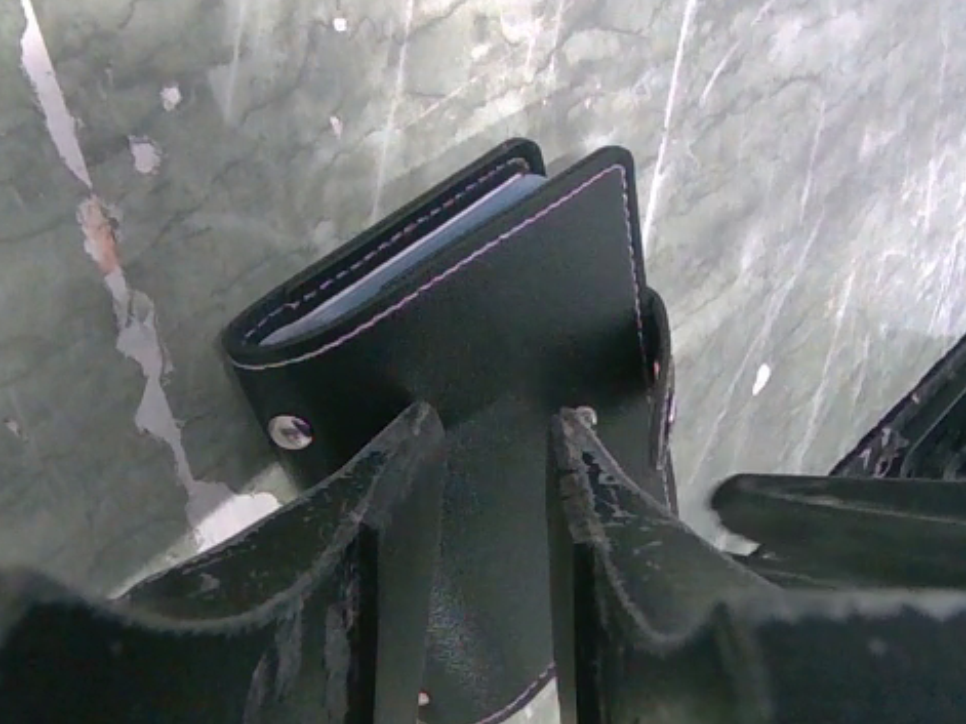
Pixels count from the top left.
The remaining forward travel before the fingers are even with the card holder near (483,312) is 0.6 inches.
